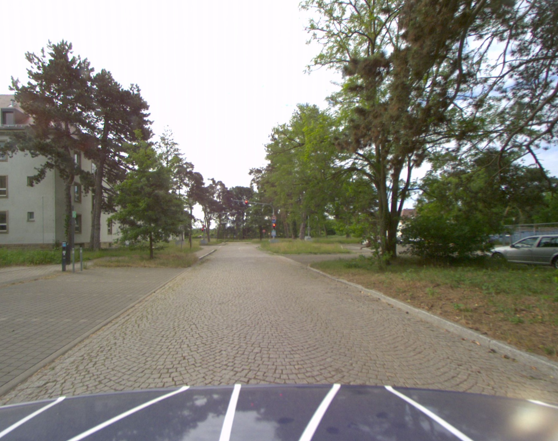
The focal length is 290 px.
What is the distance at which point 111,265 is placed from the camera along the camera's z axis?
48.0 ft

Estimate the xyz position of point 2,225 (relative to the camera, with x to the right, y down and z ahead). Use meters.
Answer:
(-31.75, 0.52, 29.35)

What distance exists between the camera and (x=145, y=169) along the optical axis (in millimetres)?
17221

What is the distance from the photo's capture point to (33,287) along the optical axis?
8815 millimetres

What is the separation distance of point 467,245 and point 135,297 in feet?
40.1

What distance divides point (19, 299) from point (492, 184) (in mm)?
15581

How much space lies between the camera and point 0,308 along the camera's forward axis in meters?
6.22

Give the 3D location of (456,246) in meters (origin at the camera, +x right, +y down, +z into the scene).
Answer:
(6.64, 1.04, 12.35)

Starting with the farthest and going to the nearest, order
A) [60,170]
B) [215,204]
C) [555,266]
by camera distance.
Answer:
1. [215,204]
2. [60,170]
3. [555,266]

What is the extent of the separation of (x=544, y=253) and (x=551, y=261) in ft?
1.20

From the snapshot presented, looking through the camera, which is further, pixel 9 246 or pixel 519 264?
pixel 9 246

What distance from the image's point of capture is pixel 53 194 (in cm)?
2560

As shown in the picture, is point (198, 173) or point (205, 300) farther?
point (198, 173)

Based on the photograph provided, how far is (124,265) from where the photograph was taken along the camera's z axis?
48.3ft

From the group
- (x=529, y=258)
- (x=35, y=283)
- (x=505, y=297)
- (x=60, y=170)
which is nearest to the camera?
(x=505, y=297)

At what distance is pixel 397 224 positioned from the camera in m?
14.6

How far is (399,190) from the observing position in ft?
48.1

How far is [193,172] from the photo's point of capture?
6229cm

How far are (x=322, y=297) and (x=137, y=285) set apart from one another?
661 centimetres

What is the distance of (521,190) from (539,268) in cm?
307

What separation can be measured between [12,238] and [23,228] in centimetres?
147

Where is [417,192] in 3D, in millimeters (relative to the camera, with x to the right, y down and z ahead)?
(7090, -1387, 16840)

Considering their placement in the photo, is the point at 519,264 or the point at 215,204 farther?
the point at 215,204
